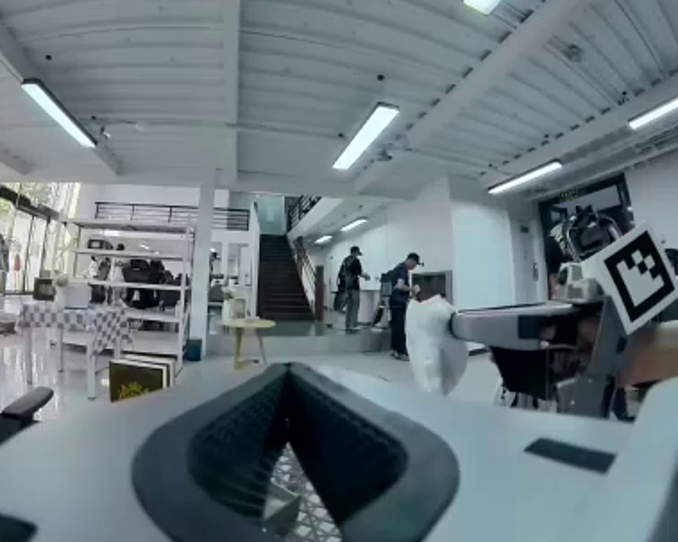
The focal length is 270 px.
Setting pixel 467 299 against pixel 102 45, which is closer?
pixel 102 45

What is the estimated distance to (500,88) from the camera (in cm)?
214.4

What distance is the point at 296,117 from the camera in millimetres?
2537

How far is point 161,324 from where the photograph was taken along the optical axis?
366.9cm

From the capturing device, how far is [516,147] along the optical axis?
328.0cm

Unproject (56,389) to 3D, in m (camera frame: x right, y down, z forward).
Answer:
(-2.407, 1.183, 1.544)

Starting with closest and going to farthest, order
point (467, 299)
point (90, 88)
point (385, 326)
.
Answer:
point (90, 88), point (467, 299), point (385, 326)

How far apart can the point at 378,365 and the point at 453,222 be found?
7.647 feet

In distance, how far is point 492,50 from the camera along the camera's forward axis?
66.09 inches

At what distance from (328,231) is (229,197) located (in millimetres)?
1929

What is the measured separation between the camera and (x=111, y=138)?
2.333 meters

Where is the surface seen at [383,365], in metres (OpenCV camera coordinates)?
(0.625, 1.293, 3.702)

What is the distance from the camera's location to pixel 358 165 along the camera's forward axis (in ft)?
12.507

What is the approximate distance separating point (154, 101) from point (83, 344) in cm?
314.6

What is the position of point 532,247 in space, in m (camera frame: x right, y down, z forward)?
(3.611, -0.335, 4.670)

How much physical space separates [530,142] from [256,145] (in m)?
3.662

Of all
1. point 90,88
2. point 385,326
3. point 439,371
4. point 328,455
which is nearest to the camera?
point 328,455

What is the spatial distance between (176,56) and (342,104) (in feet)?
5.278

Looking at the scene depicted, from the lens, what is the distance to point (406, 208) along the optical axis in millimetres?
4796

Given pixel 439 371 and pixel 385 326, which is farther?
pixel 385 326

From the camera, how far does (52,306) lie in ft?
4.919

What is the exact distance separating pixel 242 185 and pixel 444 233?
3205mm

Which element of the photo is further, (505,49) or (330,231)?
(330,231)
